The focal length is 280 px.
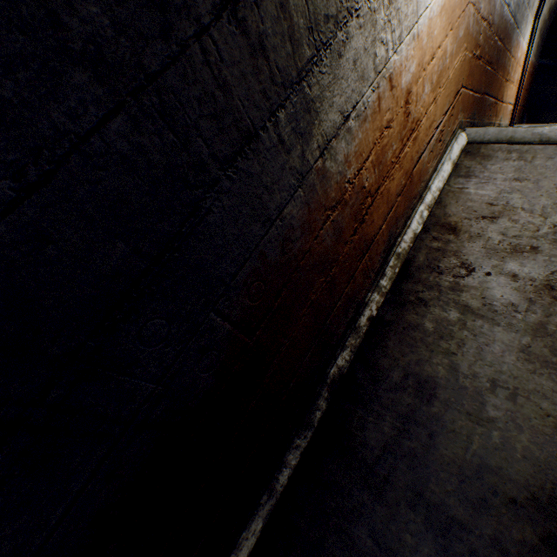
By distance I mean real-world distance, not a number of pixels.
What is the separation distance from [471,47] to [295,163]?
2.64 meters

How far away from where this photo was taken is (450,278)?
2391 mm

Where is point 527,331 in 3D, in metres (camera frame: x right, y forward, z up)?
(1.77, 1.98, -0.37)

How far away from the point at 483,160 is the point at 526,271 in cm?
136

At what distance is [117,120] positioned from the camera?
27.2 inches

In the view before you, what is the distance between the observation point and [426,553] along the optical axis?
163 centimetres

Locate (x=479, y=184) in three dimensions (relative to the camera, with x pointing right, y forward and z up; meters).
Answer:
(1.99, 2.75, 0.93)

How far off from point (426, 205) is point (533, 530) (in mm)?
2445

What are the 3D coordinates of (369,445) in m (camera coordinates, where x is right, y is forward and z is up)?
(0.66, 2.01, -1.20)

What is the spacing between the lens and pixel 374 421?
2.07 meters

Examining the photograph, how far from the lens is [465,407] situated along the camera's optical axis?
1.90m

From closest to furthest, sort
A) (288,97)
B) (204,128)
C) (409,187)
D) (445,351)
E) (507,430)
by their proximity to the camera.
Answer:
(204,128), (288,97), (507,430), (445,351), (409,187)

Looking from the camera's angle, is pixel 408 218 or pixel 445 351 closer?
pixel 445 351

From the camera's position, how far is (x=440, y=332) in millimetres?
2205

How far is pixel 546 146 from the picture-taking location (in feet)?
8.75

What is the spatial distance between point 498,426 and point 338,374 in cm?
105

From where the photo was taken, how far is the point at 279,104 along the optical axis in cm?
108

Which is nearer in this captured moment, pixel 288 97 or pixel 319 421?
pixel 288 97

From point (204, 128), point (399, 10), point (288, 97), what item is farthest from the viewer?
point (399, 10)

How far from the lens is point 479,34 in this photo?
8.54 ft

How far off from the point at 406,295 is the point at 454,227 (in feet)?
2.72

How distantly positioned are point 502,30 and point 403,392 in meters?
4.13
